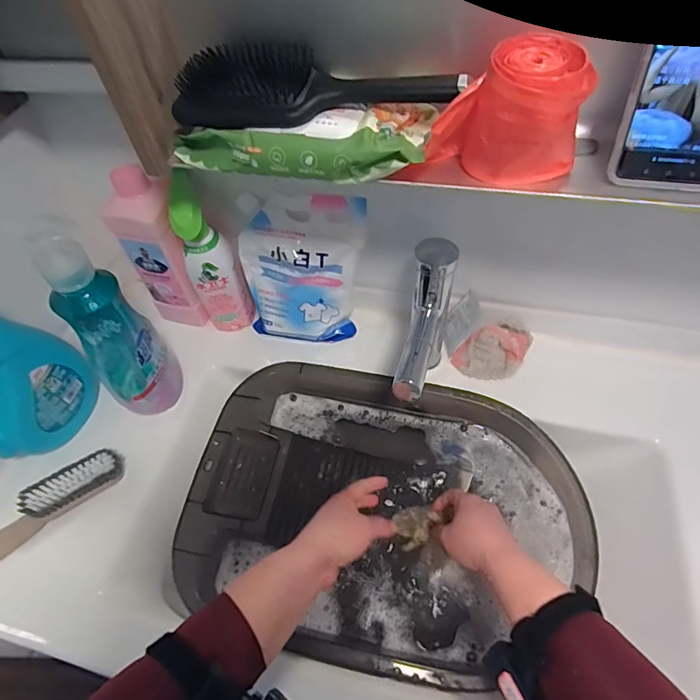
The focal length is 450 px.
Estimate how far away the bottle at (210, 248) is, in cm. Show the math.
Opposite edges: (171, 169), (249, 326)
True size across the line of sight ≈ 23.8 cm
Size in the image = √((249 - 171)² + (326 - 169)²) = 175 px
Distance = focal length · true size / size in the image = 450 · 23.8 / 175 = 61.2 cm
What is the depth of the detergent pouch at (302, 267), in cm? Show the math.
Opposite edges: (302, 195), (302, 340)
True size across the line of sight ≈ 19.6 cm
Size in the image = 340 - 195 = 145 px
Distance = focal length · true size / size in the image = 450 · 19.6 / 145 = 60.8 cm
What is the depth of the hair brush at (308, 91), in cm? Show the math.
Opposite edges: (174, 83), (468, 83)
True size across the line of sight ≈ 24.8 cm
Size in the image = 468 - 174 = 294 px
Distance = focal length · true size / size in the image = 450 · 24.8 / 294 = 38.0 cm
